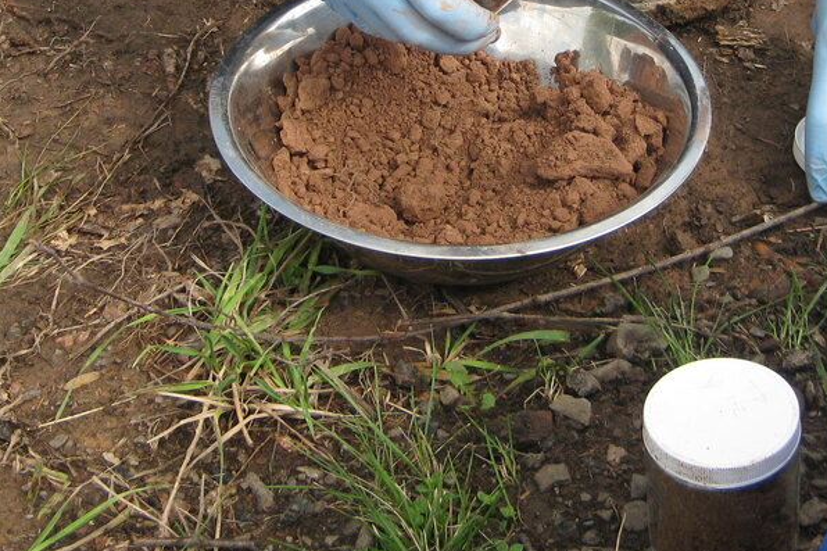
the stainless steel mixing bowl major axis length (cm):
27.9
viewer distance to the stainless steel mixing bowl (cm):
109.3
depth to the plastic sample jar at (723, 473) (cm):
81.1
